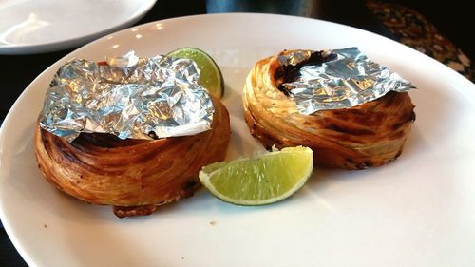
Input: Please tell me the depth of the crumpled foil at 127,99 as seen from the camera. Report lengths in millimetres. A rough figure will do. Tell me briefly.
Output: Approximately 376 mm.
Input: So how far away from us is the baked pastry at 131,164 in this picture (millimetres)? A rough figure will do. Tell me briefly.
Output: It's 350 mm away.
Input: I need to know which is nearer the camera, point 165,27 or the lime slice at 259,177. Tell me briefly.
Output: The lime slice at 259,177 is closer.
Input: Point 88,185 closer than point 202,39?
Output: yes
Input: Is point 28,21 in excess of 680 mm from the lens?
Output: no
